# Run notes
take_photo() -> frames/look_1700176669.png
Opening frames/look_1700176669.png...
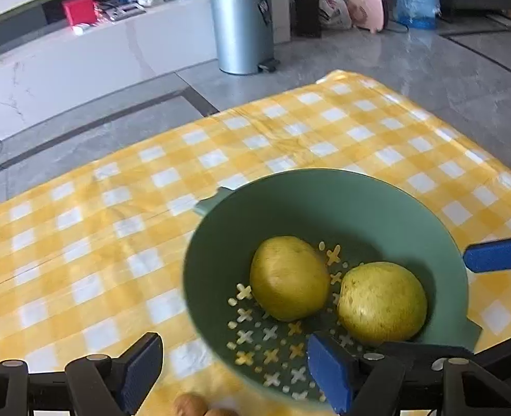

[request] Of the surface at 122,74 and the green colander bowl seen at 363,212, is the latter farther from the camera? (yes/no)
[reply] no
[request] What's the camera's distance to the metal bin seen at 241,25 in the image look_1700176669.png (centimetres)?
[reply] 142.9cm
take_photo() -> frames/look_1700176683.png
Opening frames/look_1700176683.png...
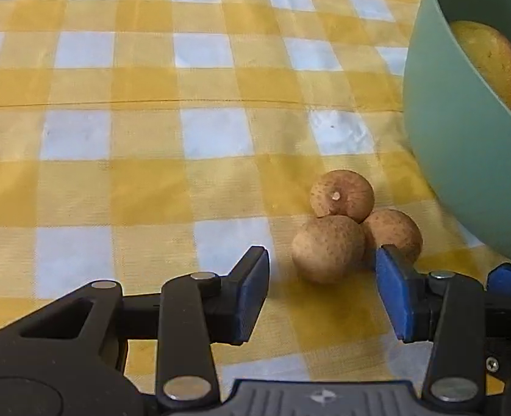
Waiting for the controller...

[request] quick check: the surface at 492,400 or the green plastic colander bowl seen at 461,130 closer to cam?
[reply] the surface at 492,400
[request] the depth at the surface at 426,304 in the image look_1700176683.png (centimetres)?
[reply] 10.2cm
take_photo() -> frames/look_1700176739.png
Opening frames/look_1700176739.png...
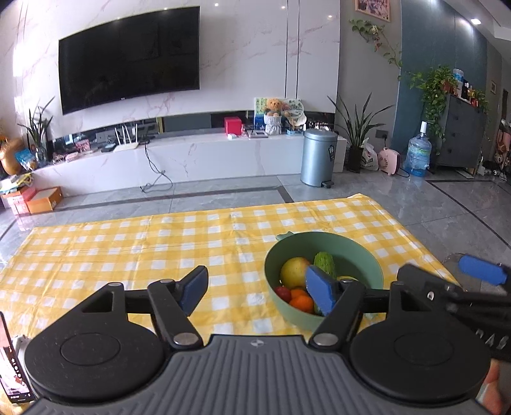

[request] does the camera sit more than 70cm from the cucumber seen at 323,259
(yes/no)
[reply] no
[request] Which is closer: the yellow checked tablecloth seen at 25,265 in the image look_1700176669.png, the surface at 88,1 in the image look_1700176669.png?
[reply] the yellow checked tablecloth seen at 25,265 in the image look_1700176669.png
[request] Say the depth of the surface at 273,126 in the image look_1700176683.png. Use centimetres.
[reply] 21.3cm
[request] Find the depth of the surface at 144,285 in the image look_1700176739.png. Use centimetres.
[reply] 41.6cm
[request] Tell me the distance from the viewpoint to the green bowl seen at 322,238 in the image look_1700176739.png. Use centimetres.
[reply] 44.2cm
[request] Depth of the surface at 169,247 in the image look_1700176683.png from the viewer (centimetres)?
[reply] 17.2cm
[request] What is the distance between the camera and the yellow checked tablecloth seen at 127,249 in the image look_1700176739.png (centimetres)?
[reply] 50.4cm
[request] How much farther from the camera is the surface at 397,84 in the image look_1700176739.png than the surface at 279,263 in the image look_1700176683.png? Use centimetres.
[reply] 170.6cm
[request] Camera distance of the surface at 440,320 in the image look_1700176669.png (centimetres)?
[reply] 24.9cm
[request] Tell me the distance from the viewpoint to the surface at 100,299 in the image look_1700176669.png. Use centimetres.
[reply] 33.2cm
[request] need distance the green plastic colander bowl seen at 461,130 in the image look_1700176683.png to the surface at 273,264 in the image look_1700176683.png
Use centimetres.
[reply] 8.9cm
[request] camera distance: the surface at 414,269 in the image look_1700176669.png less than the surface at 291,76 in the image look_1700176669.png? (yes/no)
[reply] yes
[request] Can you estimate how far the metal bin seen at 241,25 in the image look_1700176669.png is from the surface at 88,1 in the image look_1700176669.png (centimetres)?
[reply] 67.6cm
